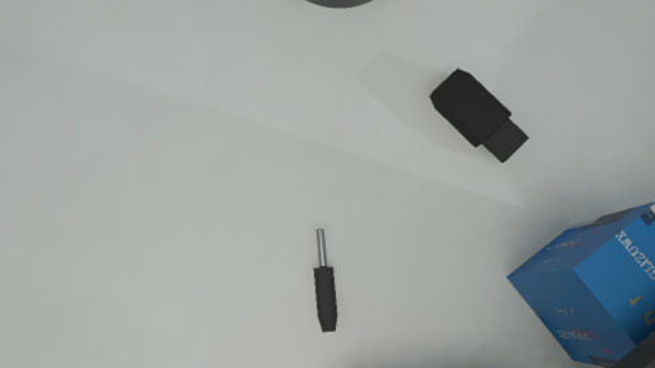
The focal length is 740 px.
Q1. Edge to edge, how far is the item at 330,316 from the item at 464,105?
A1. About 81 mm

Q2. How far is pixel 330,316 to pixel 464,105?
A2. About 117 mm

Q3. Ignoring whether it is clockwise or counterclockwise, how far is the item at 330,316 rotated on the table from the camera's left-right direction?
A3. About 85°

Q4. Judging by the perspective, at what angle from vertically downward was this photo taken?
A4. About 9°

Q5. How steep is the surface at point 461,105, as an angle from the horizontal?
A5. About 0°

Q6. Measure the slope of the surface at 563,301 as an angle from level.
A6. About 90°

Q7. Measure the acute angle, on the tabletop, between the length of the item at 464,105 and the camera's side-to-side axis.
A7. About 46°

